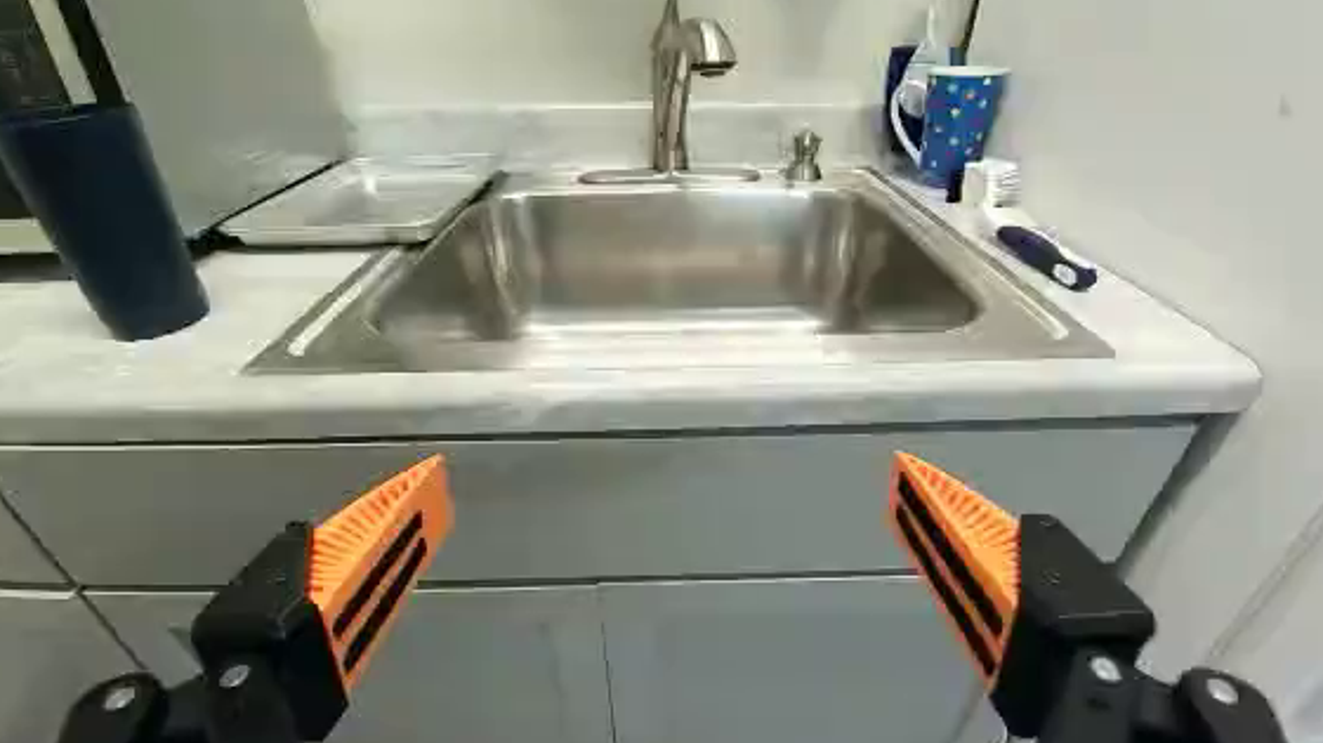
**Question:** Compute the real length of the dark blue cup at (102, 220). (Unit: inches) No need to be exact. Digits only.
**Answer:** 7

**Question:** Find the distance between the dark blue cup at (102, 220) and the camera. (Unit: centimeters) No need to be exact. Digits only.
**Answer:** 40

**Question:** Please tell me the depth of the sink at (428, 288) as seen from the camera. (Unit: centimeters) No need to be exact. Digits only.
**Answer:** 59

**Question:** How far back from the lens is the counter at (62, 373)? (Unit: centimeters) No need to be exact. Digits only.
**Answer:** 42

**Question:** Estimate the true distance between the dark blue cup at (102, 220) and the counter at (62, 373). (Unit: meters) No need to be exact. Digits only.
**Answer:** 0.12

